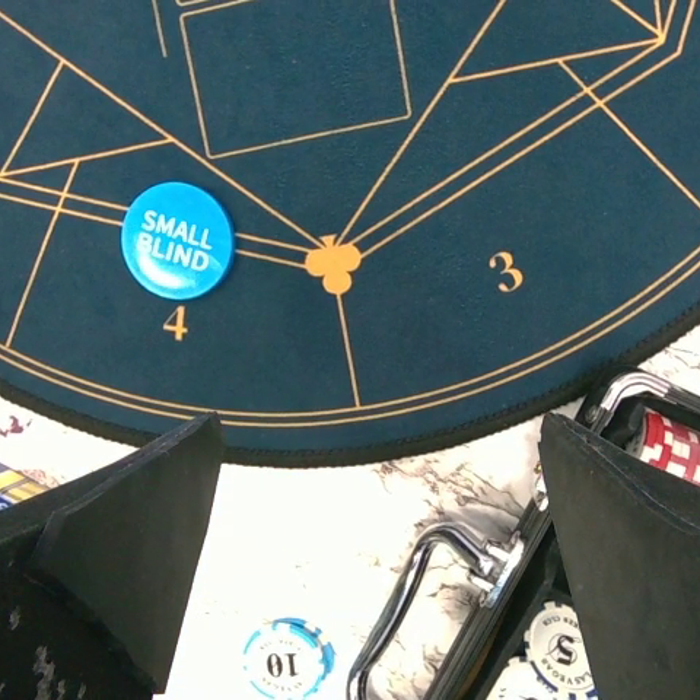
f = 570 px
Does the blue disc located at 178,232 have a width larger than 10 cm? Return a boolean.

false

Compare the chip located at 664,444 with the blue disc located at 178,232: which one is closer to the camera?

That's the chip.

